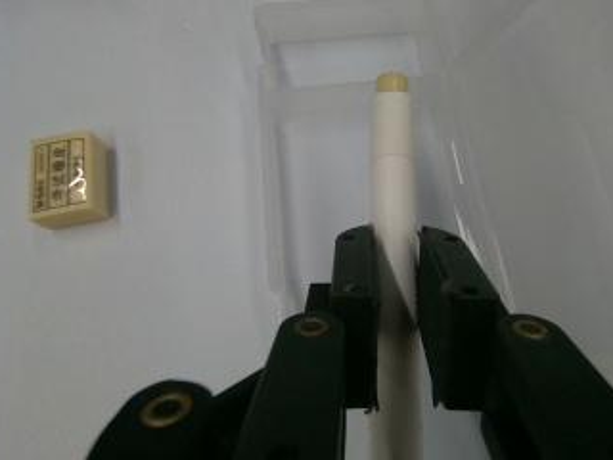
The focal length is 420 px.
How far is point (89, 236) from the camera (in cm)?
15.6
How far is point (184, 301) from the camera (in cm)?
14.9
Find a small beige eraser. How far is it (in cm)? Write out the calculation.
Pixel: (68, 156)
Edges: (68, 135), (68, 225)
Span in pixels = 225 - 135 = 90 px
Real span ~ 3.4 cm
Distance = focal length * real span / span in pixels = 420 * 3.4 / 90 = 15.9 cm
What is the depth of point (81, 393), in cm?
13.8
